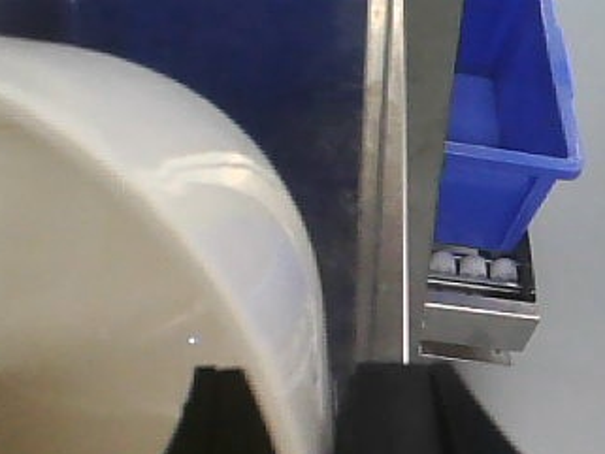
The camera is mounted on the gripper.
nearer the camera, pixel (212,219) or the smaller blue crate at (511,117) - Pixel (212,219)
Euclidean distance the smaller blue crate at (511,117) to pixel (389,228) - 93.8 centimeters
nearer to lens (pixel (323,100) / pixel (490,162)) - Pixel (323,100)
